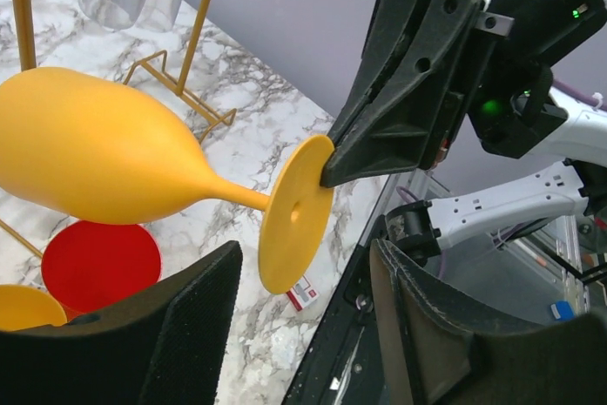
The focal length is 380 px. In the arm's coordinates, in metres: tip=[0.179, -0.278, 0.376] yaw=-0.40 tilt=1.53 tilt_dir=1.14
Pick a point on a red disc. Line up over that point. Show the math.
Red disc: at (100, 266)
Spot straight below the gripper: (285, 268)
Offset right in the image ≈ -0.090 m
Offset up in the image ≈ 0.079 m
Image right, in the arm's axes = (cos(yaw), sin(yaw)) = (cos(-0.40), sin(-0.40)) = (0.921, -0.389)
Image up, in the arm's axes = (-sin(yaw), cos(yaw)) = (0.389, 0.921)
Move = offset right * image right + offset up * image up = -0.090 * (0.921, -0.389) + 0.079 * (0.389, 0.921) = (-0.052, 0.108) m
New position = tip + move = (0.179, -0.278) + (-0.052, 0.108) = (0.127, -0.170) m
Distance to move = sqrt((-0.052)^2 + 0.108^2) = 0.120 m
Lined up before moving (within 0.02 m)? 0.120 >= 0.02, so no
